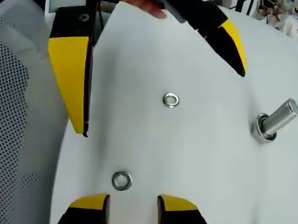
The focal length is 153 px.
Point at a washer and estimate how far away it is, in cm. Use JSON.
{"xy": [122, 180], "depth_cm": 13.6}
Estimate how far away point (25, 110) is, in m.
0.133
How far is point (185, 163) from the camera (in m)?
0.135
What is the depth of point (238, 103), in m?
0.152
